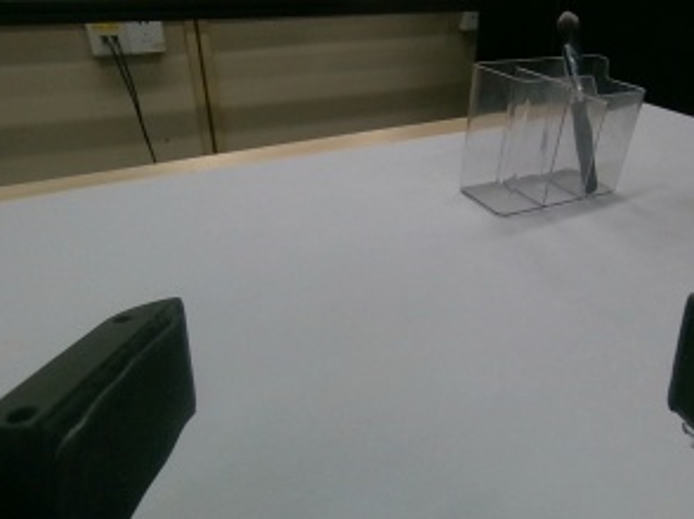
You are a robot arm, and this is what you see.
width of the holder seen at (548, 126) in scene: 13.1 centimeters
